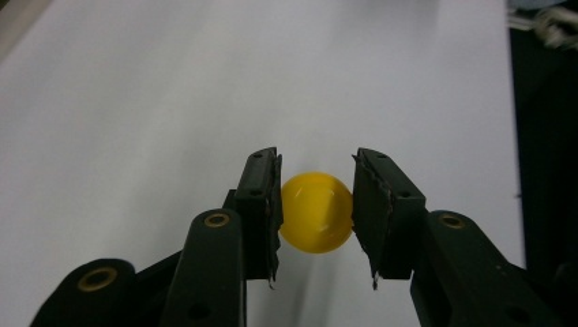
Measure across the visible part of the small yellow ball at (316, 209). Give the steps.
Physical span ≈ 2.5 cm
Opposite edges: (316, 172), (316, 252)
Span in the image = 252 − 172 = 80 px
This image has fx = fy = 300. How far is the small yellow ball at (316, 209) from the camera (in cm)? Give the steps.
Depth = focal length × physical span ÷ span in the image = 300 × 2.5 ÷ 80 = 9.4 cm
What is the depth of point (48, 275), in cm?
13.5
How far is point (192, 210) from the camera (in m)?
0.15
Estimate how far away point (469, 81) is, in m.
0.19
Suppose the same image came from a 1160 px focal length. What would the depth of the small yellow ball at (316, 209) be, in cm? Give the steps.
Depth = focal length × physical span ÷ span in the image = 1160 × 2.5 ÷ 80 = 36.2 cm
